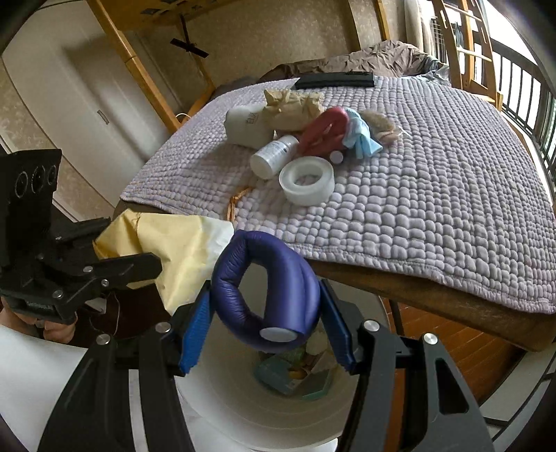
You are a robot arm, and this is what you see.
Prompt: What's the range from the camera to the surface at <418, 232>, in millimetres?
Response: That's 133 millimetres.

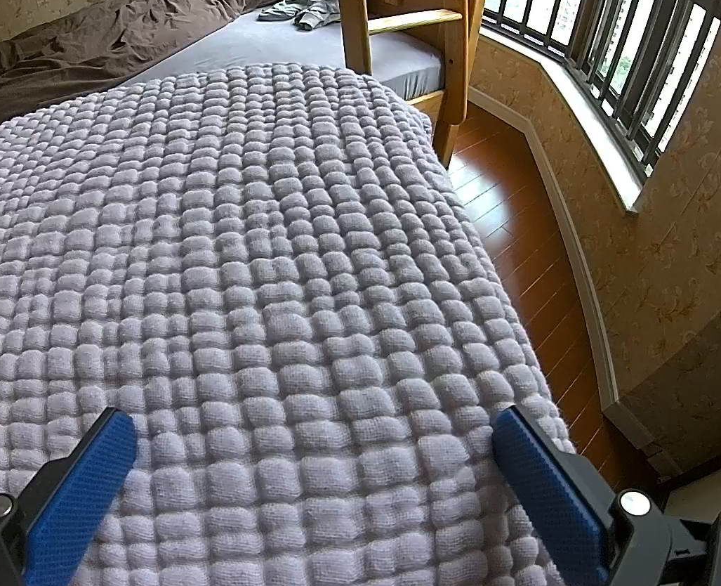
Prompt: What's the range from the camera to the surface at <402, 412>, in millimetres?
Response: That's 107 millimetres.

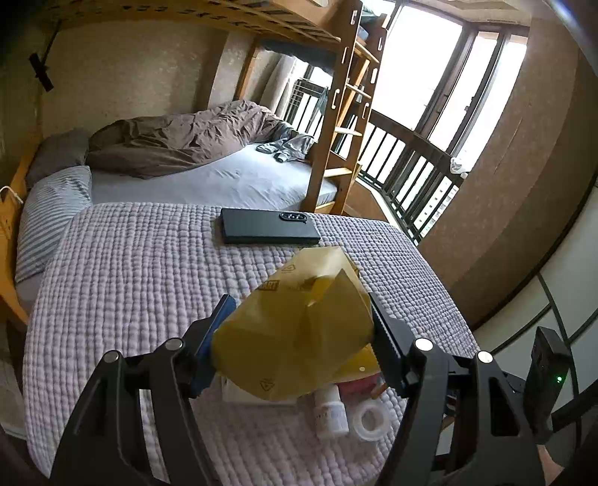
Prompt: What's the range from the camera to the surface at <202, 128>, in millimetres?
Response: That's 1430 millimetres.

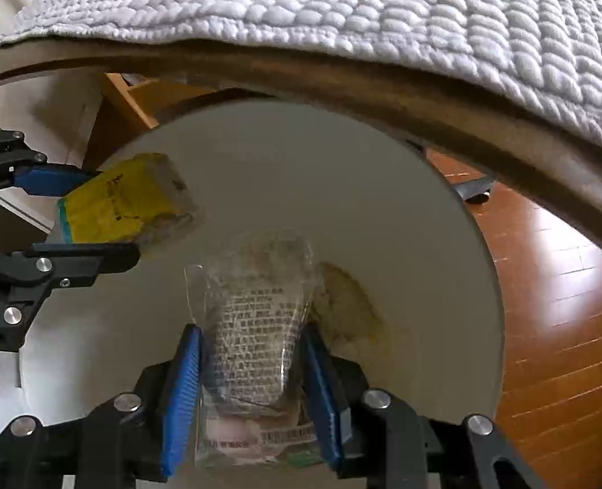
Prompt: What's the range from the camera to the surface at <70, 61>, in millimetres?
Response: That's 104 millimetres.

